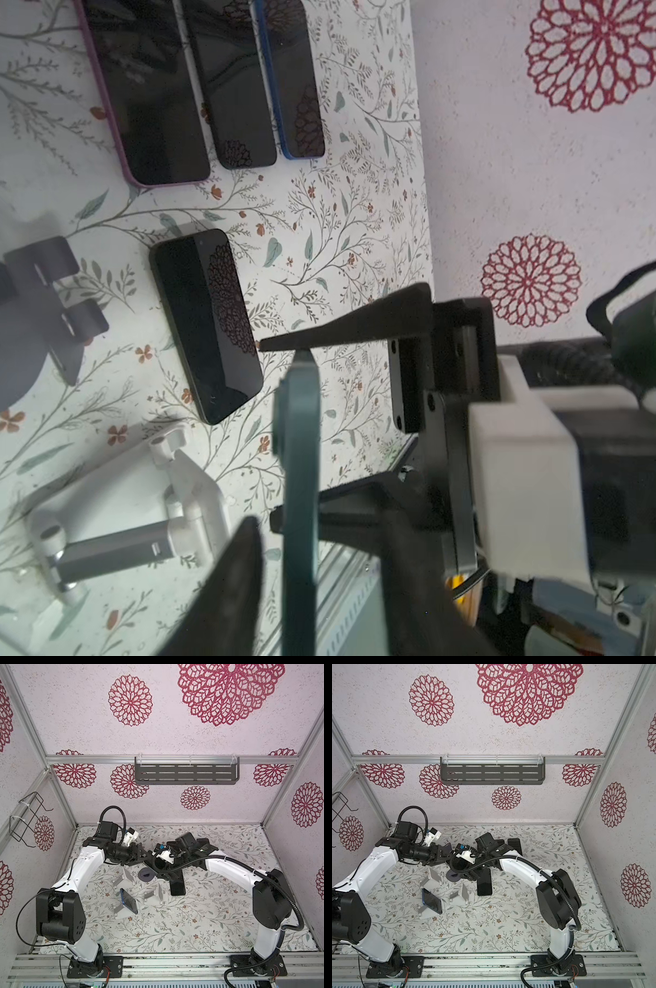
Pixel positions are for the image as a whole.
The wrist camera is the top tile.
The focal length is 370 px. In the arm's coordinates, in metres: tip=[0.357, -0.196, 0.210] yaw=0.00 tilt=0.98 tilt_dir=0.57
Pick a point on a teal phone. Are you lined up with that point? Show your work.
Teal phone: pixel (297, 482)
Spot straight below the gripper: (48, 415)
Error right in the picture ≈ -0.011 m (measured in the arm's xy plane; from this camera angle, the point appears right of the landing spot)
Error up in the picture ≈ 0.017 m (measured in the arm's xy plane; from this camera angle, the point appears below the landing spot)
Picture right, in the arm's axes = (cos(yaw), sin(yaw)) = (cos(0.00), sin(0.00)) = (1.000, 0.000)
Picture up, in the arm's axes = (-sin(yaw), cos(yaw)) = (0.000, 1.000)
Move = error right × picture right + error up × picture up = -0.011 × (1.000, 0.000) + 0.017 × (0.000, 1.000) = (-0.011, 0.017) m
Target = tip + move = (0.357, -0.196) + (-0.011, 0.017) = (0.346, -0.179) m
Length of the move = √((-0.011)² + 0.017²) = 0.02025 m
Lined up (within 0.02 m)? 0.02025 ≥ 0.02, so no
